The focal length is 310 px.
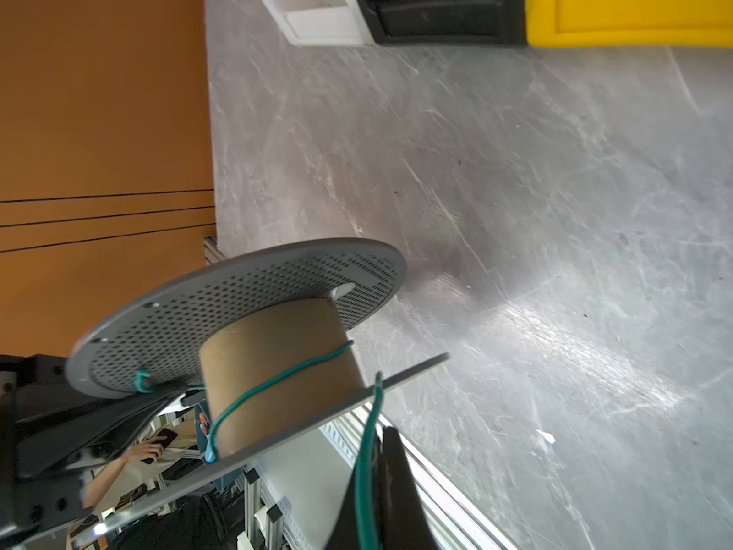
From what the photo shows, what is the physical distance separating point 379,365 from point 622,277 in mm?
259

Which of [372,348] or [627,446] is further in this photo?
[372,348]

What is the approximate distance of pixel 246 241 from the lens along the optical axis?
560mm

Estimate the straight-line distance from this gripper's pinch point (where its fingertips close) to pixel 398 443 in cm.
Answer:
1.3

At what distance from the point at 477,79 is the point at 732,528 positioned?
1.027ft

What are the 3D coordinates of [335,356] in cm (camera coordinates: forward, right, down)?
(17.6, -1.7, 4.3)

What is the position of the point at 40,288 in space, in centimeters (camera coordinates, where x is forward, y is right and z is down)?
(55.6, -55.5, 2.1)

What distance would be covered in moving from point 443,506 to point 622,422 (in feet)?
0.753

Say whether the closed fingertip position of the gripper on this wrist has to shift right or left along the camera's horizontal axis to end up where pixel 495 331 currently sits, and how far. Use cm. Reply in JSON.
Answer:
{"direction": "right", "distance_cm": 10.6}

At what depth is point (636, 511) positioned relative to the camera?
0.213 m

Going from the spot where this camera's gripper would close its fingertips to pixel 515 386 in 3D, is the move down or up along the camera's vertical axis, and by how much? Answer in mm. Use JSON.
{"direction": "down", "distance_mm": 40}

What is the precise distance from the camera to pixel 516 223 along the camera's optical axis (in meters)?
0.226

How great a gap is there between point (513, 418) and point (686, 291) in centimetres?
15.5

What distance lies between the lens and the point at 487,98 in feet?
0.720

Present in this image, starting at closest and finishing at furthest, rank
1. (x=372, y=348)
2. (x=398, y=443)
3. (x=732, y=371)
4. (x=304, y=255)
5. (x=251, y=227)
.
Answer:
(x=398, y=443) → (x=304, y=255) → (x=732, y=371) → (x=372, y=348) → (x=251, y=227)

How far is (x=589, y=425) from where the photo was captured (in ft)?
0.729

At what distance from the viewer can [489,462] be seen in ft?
0.962

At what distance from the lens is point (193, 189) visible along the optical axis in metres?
0.649

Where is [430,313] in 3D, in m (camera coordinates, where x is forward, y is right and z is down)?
(0.303, 0.063, 0.035)

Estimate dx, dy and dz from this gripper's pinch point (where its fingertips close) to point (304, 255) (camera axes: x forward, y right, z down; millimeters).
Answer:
(46, -31, -56)

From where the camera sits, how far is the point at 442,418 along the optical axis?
0.323 meters

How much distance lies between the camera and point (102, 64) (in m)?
0.481

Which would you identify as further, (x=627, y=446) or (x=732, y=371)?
(x=627, y=446)

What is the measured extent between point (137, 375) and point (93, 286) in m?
0.576

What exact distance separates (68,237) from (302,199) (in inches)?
17.47

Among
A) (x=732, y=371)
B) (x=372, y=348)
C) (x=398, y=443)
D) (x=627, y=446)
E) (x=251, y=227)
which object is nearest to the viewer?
(x=398, y=443)

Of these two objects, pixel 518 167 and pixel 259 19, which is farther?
pixel 259 19
